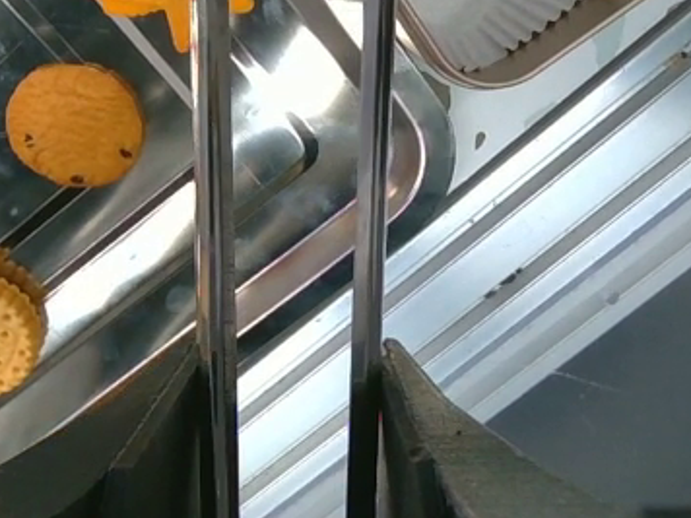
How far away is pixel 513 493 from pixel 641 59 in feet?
0.76

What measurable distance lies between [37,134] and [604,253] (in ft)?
0.70

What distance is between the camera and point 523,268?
11.76 inches

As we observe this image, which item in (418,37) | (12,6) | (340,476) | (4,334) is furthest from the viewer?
(340,476)

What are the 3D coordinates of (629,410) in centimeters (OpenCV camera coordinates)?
(12.2, 6.5, 33.1)

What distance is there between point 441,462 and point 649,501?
0.31m

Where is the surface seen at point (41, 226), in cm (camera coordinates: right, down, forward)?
(-10.8, -1.2, 26.5)

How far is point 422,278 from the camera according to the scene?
0.29 m

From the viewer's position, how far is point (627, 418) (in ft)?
1.09

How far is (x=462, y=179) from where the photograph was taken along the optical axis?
28.1cm

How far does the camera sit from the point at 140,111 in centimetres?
25.1

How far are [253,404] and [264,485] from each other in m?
0.04

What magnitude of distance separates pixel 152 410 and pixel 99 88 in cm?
16.8

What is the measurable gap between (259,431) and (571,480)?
0.14 m

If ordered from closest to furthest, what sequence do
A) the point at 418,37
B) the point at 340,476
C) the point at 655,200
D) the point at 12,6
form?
the point at 418,37, the point at 12,6, the point at 655,200, the point at 340,476

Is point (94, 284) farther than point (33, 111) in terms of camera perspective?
Yes

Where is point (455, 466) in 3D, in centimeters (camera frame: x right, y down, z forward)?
(1.2, 2.3, 8.6)

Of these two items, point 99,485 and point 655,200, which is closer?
point 99,485

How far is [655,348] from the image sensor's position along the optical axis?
0.32 meters

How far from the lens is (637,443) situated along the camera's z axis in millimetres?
338

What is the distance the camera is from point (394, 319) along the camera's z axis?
0.986ft

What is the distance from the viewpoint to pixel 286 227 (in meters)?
0.28

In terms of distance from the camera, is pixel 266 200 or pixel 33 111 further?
pixel 266 200
